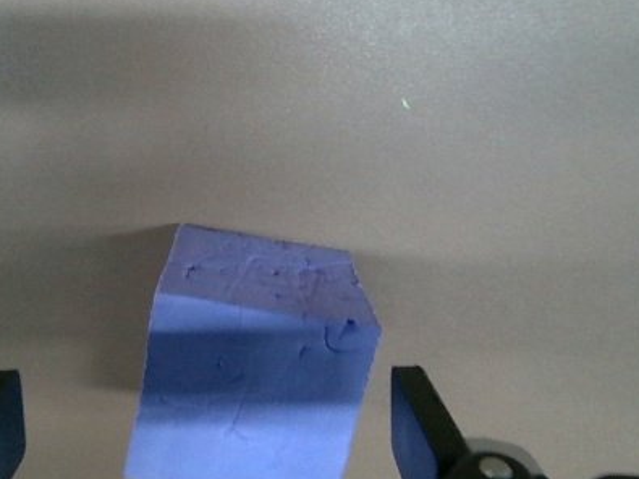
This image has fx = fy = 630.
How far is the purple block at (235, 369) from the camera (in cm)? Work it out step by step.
Real size ≈ 5.8 cm
Endpoints: (147, 355), (363, 391)
Apparent size = √((363 − 147)² + (391 − 355)²) = 219 px
Depth = focal length × real size ÷ apparent size = 630 × 5.8 ÷ 219 = 16.7 cm
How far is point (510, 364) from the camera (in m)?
0.229
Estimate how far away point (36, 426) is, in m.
0.233
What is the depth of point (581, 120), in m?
0.211
